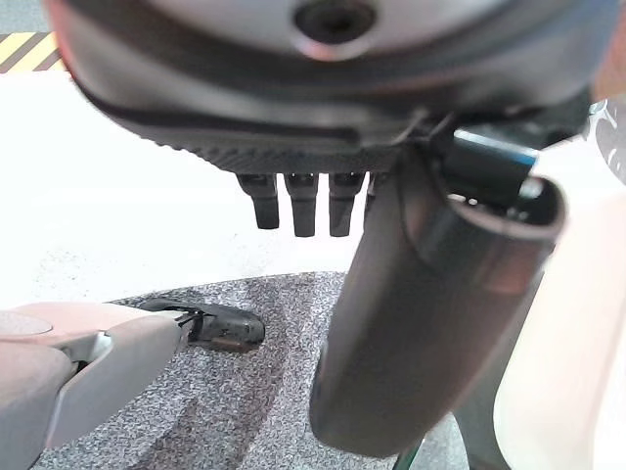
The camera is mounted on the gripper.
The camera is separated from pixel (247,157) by 7.3 centimeters.
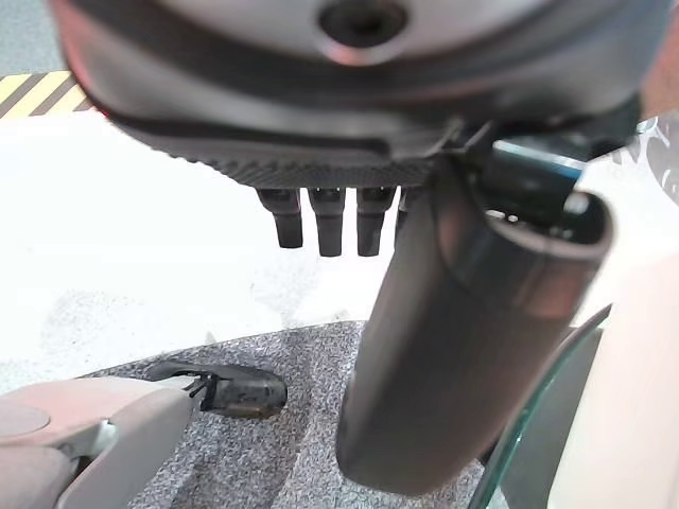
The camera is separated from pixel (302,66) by 4.6 centimeters.
